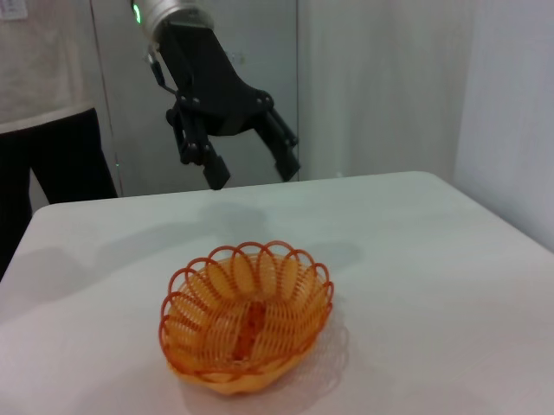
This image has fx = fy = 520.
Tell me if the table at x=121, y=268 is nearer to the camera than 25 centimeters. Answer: Nope
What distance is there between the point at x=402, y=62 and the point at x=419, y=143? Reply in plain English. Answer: About 16.4 centimeters apart.
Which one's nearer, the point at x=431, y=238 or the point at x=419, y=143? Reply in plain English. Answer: The point at x=431, y=238, it seems.
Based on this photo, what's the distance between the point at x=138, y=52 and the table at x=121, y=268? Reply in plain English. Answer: Straight line: 121.7 centimeters.
